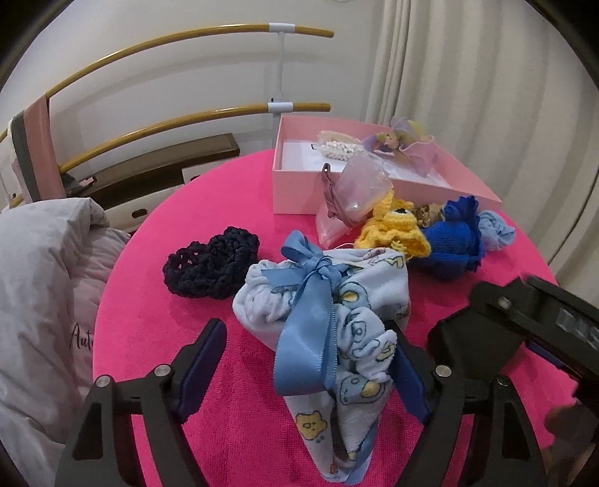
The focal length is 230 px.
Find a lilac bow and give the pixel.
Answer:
(404,146)

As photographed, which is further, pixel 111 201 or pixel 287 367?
pixel 111 201

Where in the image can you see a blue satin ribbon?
(310, 306)

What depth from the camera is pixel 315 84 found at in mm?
1309

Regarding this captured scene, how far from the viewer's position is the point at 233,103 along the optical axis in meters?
1.210

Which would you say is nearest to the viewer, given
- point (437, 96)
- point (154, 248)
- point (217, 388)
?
point (217, 388)

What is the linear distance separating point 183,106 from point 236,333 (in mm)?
1502

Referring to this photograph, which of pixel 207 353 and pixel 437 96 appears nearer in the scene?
pixel 207 353

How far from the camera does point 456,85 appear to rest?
2.445 feet

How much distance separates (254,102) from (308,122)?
1176mm

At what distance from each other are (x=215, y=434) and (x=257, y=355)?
0.183 feet

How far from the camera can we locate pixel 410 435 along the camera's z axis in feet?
0.312

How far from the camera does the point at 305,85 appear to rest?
4.225ft

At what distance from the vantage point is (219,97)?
45.09 inches

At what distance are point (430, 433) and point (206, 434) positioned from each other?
11.1cm

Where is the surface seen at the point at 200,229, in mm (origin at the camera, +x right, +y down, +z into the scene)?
(-95, -26, 206)

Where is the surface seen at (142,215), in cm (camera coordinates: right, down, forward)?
(-93.9, -24.9, 115.0)

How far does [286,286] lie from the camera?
0.108 m

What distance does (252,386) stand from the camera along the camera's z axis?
119mm

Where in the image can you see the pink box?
[299, 187]
